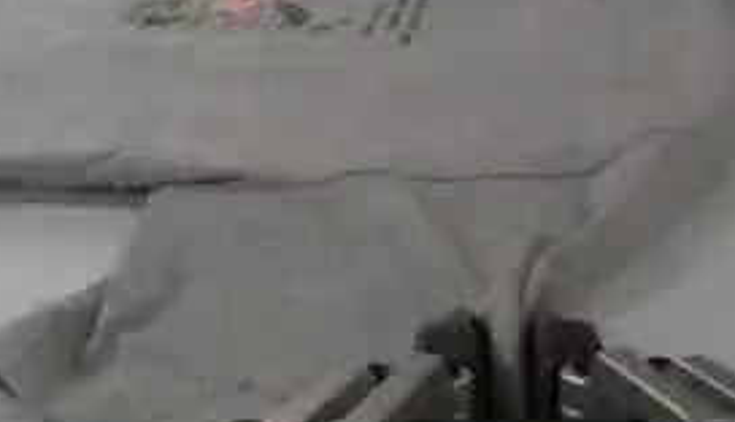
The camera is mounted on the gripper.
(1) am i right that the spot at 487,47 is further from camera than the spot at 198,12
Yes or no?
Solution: No.
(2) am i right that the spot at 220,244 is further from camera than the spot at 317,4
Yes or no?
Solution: No.
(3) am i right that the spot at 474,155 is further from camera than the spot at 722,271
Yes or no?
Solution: Yes.
